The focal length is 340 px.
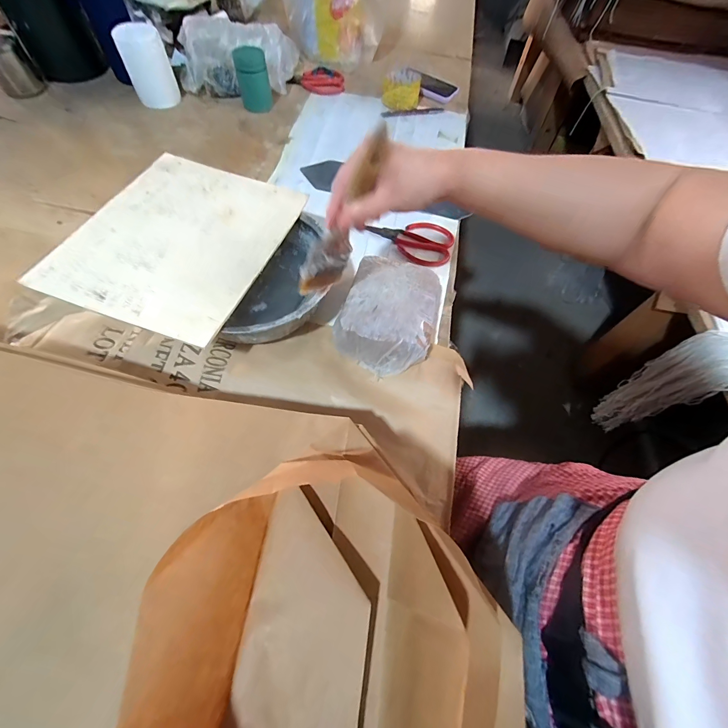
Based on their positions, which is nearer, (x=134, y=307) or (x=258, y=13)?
(x=134, y=307)

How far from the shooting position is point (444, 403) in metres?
0.424

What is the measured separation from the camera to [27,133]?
2.067 feet

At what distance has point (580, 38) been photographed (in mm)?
1375

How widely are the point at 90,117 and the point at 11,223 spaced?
0.980 ft

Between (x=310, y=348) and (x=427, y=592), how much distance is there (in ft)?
0.981

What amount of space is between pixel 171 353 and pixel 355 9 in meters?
0.902

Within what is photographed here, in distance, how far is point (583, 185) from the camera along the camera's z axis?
0.290 metres

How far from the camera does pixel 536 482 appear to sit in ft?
1.427

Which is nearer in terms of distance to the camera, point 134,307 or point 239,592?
point 239,592

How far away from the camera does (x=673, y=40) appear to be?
1.347 meters

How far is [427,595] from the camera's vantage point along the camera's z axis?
0.719ft

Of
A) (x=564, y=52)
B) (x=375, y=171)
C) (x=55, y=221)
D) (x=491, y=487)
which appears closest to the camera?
(x=375, y=171)

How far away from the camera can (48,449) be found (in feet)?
0.919

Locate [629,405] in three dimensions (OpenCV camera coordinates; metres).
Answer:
(0.668, 0.104, 0.845)

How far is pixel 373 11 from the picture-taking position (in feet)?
2.587

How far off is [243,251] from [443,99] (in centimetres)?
71.9

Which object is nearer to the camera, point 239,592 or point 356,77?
point 239,592

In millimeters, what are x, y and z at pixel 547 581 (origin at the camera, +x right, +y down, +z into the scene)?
(162, 192, 296)

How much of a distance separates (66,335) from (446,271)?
0.539 meters

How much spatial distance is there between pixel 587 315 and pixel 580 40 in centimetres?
112.9

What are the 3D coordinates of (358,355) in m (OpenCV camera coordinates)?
(-0.007, -0.011, 0.428)

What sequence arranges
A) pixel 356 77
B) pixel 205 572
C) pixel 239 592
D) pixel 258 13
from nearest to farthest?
pixel 205 572 < pixel 239 592 < pixel 356 77 < pixel 258 13
